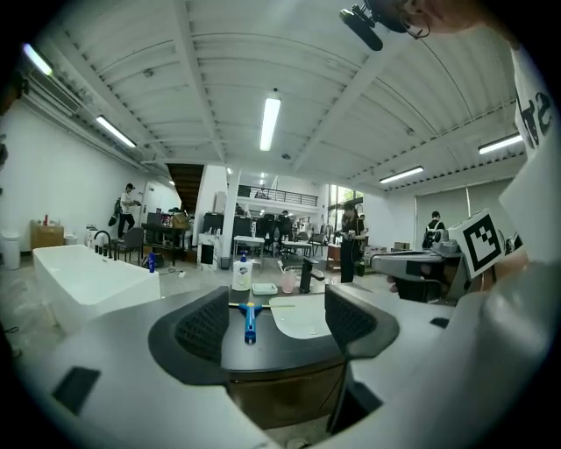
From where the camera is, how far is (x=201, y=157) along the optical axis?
125.58 inches

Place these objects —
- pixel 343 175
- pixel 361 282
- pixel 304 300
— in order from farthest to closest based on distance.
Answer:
pixel 343 175 → pixel 361 282 → pixel 304 300

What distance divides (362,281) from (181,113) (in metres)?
5.627

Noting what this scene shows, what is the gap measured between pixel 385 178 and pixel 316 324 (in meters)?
3.921

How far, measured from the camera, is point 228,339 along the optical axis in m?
0.300

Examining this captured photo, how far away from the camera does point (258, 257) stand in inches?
146.96

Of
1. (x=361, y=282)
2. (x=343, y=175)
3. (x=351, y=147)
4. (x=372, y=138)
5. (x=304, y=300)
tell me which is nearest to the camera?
(x=304, y=300)

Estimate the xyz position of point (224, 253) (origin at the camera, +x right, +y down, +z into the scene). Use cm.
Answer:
(-137.8, 81.6, 324.6)

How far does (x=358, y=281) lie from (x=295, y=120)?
400.0 centimetres

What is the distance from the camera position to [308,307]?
21.03 inches

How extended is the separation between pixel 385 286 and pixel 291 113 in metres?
4.385

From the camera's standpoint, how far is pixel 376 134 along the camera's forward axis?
74.95 inches

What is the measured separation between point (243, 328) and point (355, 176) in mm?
4700

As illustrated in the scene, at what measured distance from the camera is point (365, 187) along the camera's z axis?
4.382 m

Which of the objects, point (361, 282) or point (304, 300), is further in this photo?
point (361, 282)

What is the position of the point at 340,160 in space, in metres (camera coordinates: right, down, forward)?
(1.640, -1.621, 3.132)

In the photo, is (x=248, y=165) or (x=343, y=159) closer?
(x=343, y=159)

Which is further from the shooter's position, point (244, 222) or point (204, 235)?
point (244, 222)

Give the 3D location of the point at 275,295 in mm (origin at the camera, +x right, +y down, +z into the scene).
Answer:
(-13, 374, 631)

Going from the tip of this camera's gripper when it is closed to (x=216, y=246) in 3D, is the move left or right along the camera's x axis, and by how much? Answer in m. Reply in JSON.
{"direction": "left", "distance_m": 1.380}

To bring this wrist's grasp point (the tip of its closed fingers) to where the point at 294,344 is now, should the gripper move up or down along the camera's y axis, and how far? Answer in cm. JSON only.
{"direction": "down", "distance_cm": 31.4}

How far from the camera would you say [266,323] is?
15.97 inches

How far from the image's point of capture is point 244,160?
347.7 cm

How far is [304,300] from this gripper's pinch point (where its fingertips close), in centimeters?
60.5

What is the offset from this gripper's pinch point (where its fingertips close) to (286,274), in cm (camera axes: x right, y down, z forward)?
(3.4, 22.9, 57.2)

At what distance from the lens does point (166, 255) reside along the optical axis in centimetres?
292.4

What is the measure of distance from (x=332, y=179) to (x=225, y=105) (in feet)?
11.856
